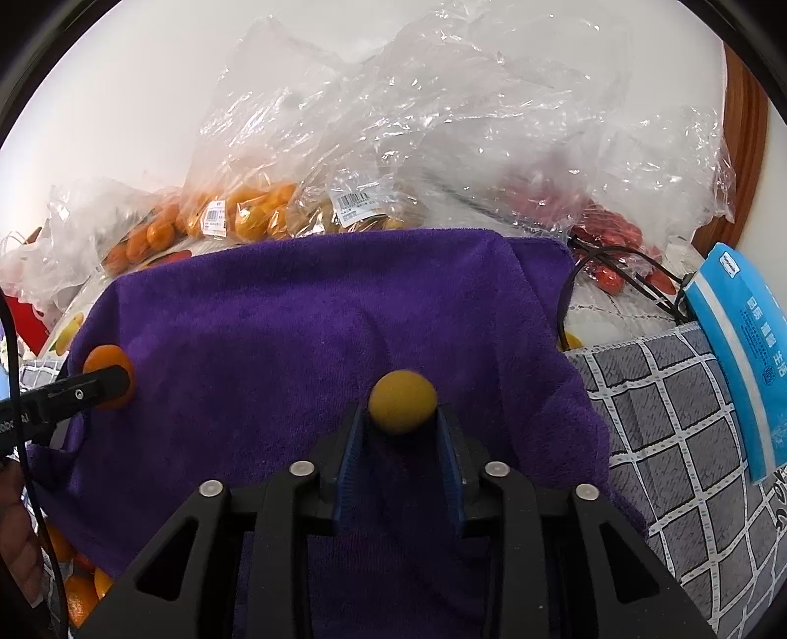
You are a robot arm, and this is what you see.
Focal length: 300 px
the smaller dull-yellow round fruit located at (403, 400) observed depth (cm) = 11.0
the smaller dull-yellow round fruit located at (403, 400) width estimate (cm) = 2.6
